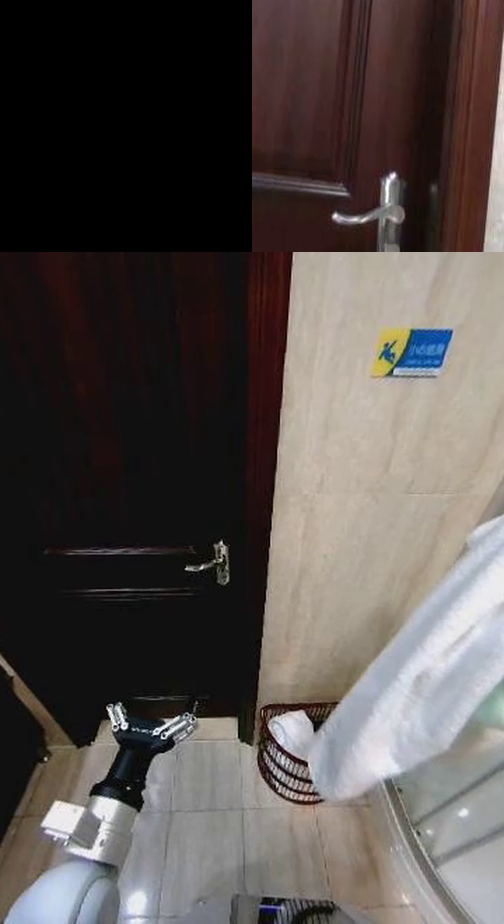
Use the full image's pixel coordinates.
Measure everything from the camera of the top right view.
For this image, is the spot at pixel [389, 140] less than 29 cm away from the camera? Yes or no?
no

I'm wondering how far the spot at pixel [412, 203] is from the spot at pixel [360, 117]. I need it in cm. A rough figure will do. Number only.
14

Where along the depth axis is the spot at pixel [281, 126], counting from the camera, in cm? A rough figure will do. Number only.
61

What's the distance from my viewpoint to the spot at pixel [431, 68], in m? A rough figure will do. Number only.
0.64

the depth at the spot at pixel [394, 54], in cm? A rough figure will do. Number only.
65

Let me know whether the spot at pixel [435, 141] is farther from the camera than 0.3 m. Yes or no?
yes

